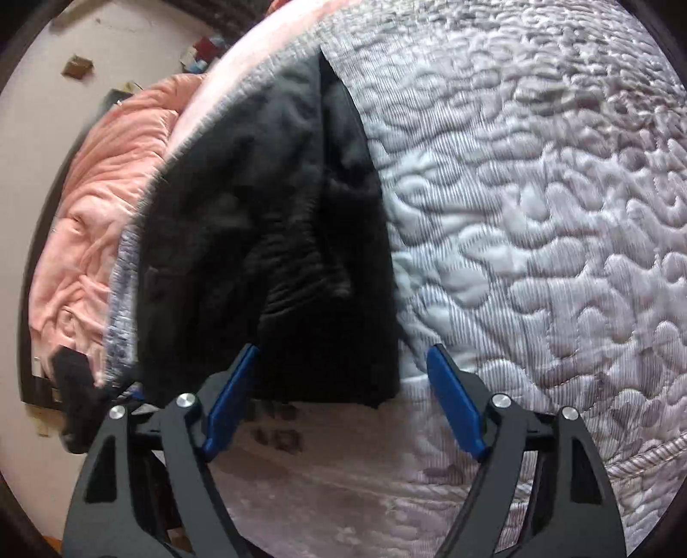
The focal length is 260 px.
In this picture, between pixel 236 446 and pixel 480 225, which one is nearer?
pixel 480 225

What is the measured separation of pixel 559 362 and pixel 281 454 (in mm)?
184

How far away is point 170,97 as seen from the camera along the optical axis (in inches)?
31.48

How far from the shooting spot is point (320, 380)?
0.121 metres

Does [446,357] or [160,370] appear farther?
[160,370]

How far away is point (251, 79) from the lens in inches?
13.80

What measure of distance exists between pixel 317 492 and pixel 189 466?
0.466 feet

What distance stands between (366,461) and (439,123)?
203mm

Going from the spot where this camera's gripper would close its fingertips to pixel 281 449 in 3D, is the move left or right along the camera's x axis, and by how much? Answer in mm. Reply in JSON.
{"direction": "left", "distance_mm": 45}

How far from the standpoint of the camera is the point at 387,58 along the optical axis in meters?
0.165

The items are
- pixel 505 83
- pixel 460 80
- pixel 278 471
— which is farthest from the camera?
pixel 278 471

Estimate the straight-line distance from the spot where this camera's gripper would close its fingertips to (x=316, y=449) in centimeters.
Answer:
7.2

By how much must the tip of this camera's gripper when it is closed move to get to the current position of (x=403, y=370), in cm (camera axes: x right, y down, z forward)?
(2.9, 0.7, -0.7)

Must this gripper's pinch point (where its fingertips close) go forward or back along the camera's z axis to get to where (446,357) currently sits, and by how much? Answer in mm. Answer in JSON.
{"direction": "back", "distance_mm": 34}

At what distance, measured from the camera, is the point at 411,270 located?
130 millimetres

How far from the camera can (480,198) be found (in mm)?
115

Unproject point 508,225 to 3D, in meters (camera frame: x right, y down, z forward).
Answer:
(0.079, -0.027, 0.105)

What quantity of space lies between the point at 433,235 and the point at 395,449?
0.364ft

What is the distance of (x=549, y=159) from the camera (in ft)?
0.311

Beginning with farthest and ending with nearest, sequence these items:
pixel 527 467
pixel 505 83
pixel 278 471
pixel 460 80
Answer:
1. pixel 278 471
2. pixel 460 80
3. pixel 505 83
4. pixel 527 467

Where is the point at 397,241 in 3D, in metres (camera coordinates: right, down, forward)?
(0.030, -0.022, 0.139)

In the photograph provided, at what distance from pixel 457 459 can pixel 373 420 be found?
0.158 feet

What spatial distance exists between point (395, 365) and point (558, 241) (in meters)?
0.096

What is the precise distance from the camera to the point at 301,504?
145mm

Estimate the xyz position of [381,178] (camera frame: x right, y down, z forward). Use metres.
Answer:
(0.023, -0.063, 0.150)

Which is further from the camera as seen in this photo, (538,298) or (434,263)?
(434,263)

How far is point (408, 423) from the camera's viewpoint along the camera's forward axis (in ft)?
0.365
